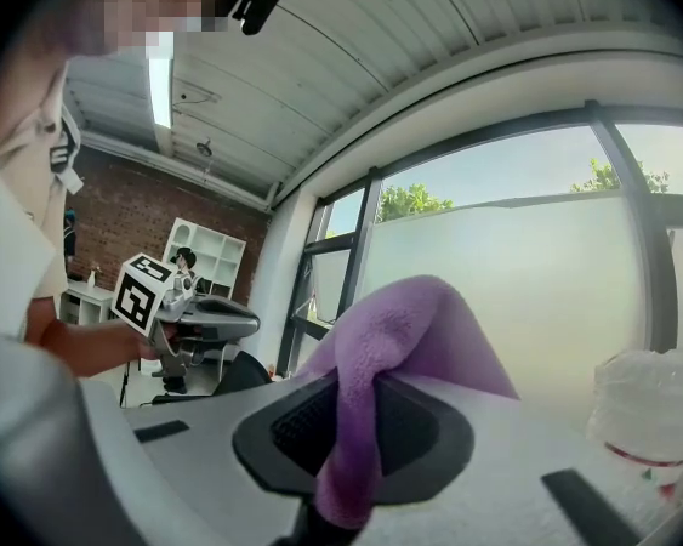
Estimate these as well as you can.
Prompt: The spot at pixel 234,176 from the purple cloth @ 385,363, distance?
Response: 3.48 m

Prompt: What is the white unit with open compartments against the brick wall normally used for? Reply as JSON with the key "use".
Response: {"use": "storing and displaying items"}

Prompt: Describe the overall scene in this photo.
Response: A gripper with dark jaws is holding a fuzzy purple cloth in a bright room with large, partly frosted windows. On the left, a person holds another gripper device with a black-and-white marker cube on it. Behind them are a brick wall and white shelves, and someone with dark hair is in the background.

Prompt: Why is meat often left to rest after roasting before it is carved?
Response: Resting helps the meat keep more of its juices when it is cut.

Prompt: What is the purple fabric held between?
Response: The gripper's dark jaws

